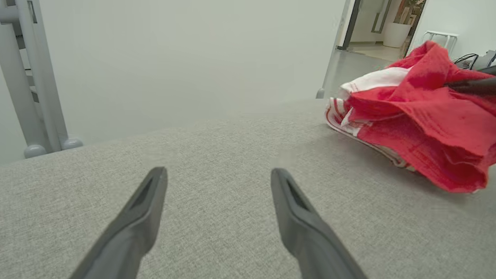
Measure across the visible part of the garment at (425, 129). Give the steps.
Physical size ~ 12.2 cm
Edge pixels: (404, 167), (461, 69)
Apparent size = sqrt((461 - 404)**2 + (167 - 69)**2) = 113 px
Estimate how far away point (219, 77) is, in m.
0.716
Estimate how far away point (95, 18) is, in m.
0.484
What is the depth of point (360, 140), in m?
0.330
